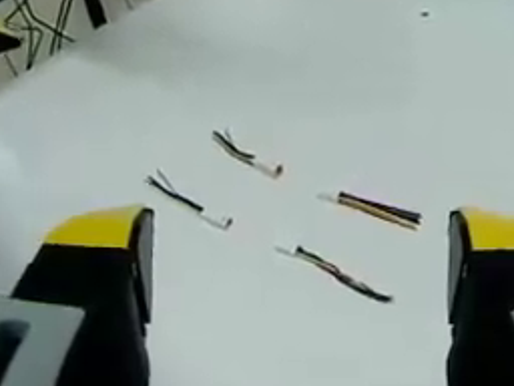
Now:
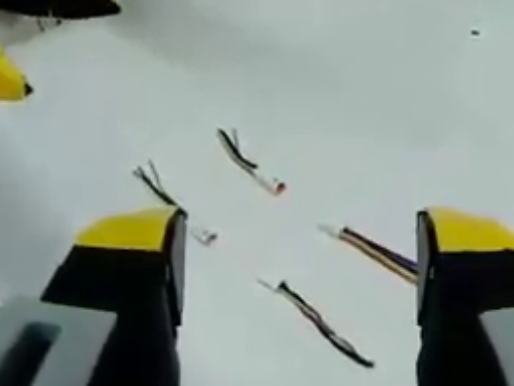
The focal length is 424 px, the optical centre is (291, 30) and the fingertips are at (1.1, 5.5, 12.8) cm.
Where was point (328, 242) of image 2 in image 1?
[330, 207]
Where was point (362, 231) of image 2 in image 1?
[355, 194]
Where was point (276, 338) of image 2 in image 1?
[295, 292]
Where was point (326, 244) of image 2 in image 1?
[328, 209]
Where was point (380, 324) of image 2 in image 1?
[389, 265]
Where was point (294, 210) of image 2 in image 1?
[294, 186]
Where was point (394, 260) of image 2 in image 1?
[391, 212]
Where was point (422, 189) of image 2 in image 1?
[408, 155]
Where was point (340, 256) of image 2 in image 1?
[343, 217]
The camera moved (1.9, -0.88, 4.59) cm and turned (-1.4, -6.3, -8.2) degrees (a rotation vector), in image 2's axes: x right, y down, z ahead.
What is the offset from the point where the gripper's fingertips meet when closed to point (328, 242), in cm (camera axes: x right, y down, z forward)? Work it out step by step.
Same point in image 1: (330, 207)
Lens distortion: too large to triangulate
Depth by eye ≈ 26.4 cm
Right of the camera ≈ 2.5 cm
Down from the camera ≈ 14.5 cm
Offset = (right, down, depth) − fingertips = (2.5, 14.5, 26.4) − (1.1, 5.5, 12.8) = (1.4, 9.0, 13.6) cm
Would closing now pinch that exact spot? no
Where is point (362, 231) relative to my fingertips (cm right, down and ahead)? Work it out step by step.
Same point in image 1: (355, 194)
Lens distortion: too large to triangulate
Depth by eye ≈ 27.0 cm
Right of the camera ≈ 5.0 cm
Down from the camera ≈ 14.0 cm
Offset = (right, down, depth) − fingertips = (5.0, 14.0, 27.0) − (1.1, 5.5, 12.8) = (3.9, 8.5, 14.2) cm
Would closing now pinch that exact spot? no
